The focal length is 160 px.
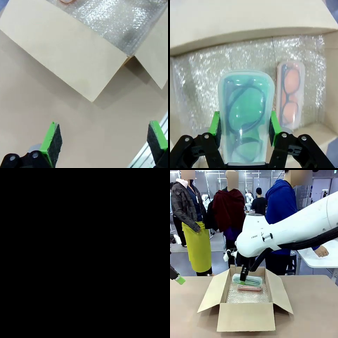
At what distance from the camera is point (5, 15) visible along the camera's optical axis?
36.5 cm

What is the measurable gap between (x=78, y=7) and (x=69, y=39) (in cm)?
15.0

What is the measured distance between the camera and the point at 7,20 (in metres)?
0.364

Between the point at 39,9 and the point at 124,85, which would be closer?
the point at 39,9

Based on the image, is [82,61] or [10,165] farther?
[82,61]

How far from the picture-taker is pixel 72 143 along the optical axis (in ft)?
1.248

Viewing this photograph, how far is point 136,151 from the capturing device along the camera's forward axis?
14.85 inches

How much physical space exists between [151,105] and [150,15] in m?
0.254

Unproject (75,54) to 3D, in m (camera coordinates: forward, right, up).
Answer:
(0.330, -0.019, 0.063)

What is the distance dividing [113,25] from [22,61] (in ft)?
0.883

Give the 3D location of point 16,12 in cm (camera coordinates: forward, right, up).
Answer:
(35.2, -17.7, 18.2)

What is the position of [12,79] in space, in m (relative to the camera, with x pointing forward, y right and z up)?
(0.401, -0.196, 0.013)

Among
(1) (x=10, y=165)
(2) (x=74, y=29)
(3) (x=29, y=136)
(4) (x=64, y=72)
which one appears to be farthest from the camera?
(3) (x=29, y=136)

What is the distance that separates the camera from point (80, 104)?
393 mm

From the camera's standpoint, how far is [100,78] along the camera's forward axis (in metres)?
0.329

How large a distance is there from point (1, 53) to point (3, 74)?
6.5 cm

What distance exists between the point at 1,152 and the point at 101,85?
339mm

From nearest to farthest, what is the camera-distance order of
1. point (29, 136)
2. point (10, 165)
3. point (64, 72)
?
point (10, 165), point (64, 72), point (29, 136)

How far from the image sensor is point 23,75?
0.402 m

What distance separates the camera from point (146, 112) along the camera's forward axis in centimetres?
39.1

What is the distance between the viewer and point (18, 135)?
15.02 inches

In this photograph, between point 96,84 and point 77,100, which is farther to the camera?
point 77,100

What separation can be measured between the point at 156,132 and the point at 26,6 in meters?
0.382
